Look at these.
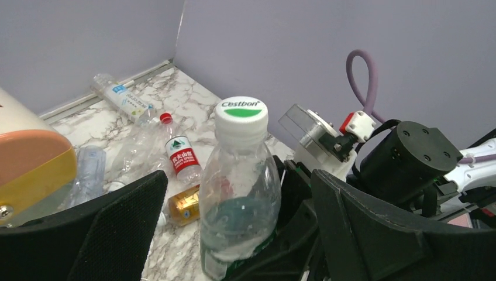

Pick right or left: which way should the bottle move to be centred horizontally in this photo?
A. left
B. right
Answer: B.
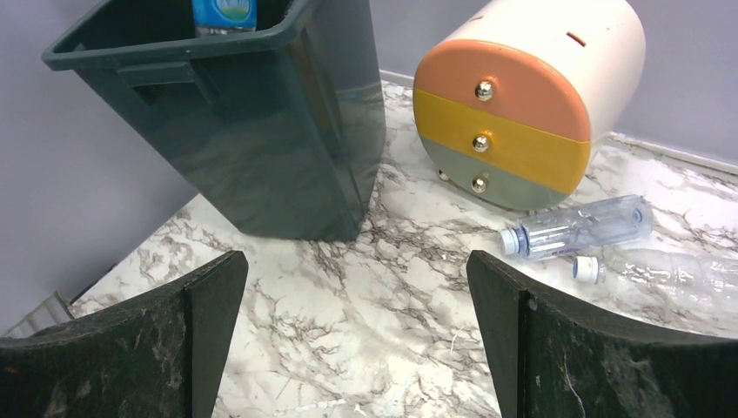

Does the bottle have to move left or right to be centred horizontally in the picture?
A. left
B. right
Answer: A.
